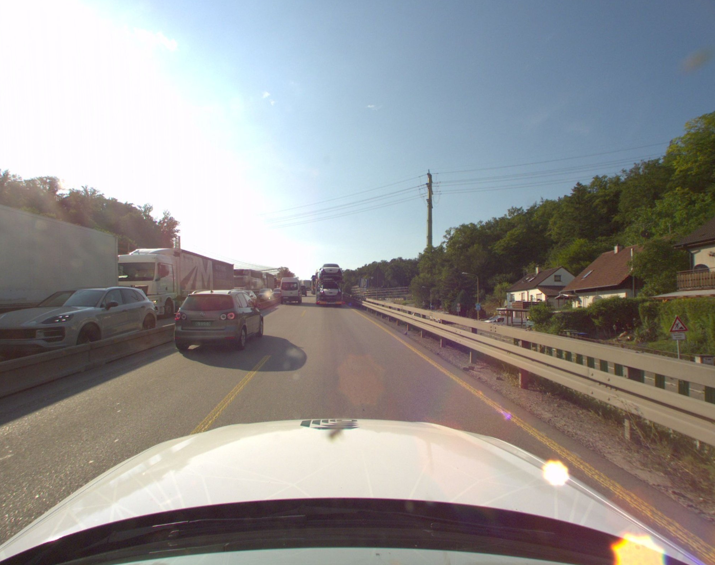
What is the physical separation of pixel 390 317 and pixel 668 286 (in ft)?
80.3

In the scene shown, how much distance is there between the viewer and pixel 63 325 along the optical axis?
283 inches

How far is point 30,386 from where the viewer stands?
4.97 m

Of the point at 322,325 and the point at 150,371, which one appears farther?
the point at 322,325

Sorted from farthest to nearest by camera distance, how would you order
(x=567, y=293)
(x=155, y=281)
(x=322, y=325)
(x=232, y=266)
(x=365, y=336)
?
(x=567, y=293) > (x=232, y=266) > (x=155, y=281) > (x=322, y=325) > (x=365, y=336)

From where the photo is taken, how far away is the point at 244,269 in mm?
39126

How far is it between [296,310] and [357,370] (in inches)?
733

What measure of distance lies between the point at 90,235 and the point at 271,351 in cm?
961

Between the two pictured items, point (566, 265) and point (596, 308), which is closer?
point (596, 308)

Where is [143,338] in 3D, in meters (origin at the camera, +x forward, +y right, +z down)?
(8.48, -5.61, 1.45)

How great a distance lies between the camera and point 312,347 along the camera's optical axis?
30.0 feet

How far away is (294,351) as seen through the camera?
8.61 m

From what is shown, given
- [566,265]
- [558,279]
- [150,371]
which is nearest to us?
[150,371]

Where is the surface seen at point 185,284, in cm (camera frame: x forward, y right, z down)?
(2053, -1081, 10)

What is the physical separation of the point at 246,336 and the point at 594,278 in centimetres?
4057

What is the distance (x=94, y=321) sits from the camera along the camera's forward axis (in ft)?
25.9

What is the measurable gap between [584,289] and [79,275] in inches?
1770

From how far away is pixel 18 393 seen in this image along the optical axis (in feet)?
15.4

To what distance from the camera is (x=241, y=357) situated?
7.77m

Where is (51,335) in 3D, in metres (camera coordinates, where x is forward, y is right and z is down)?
(7.08, -6.87, 1.17)

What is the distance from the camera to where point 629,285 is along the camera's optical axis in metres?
33.3

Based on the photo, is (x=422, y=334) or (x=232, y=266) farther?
(x=232, y=266)

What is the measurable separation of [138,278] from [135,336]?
10675mm
